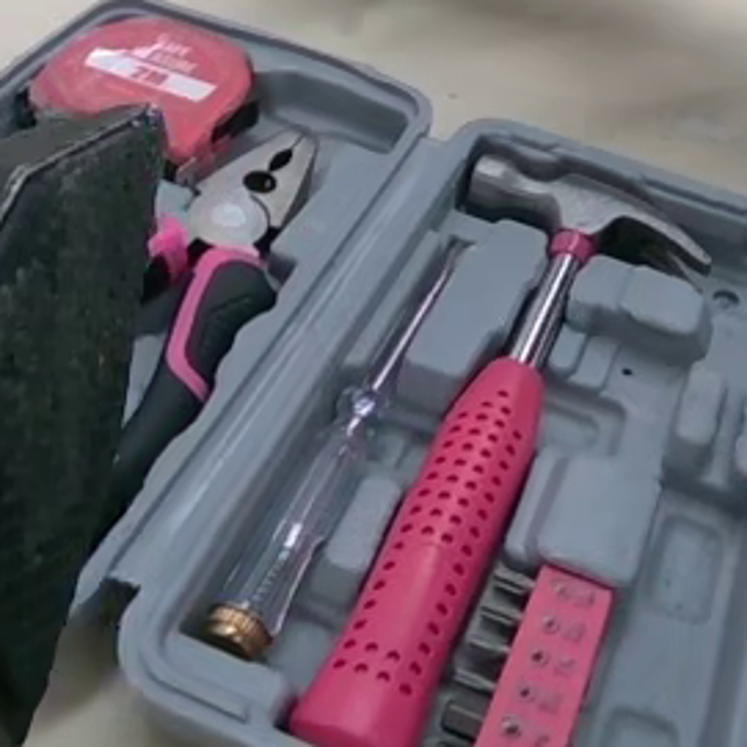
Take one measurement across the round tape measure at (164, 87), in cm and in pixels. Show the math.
Real size ≈ 5.7 cm
Edge pixels: (65, 48), (234, 115)
Size in pixels = √((234 − 65)² + (115 − 48)²) = 182 px
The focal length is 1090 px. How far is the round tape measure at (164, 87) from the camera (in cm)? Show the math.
Depth = focal length × real size / size in pixels = 1090 × 5.7 / 182 = 34.1 cm
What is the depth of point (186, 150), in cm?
30.7
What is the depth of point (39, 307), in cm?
7.0
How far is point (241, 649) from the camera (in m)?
0.203
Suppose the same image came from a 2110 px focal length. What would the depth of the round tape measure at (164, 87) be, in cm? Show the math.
Depth = focal length × real size / size in pixels = 2110 × 5.7 / 182 = 66.1 cm
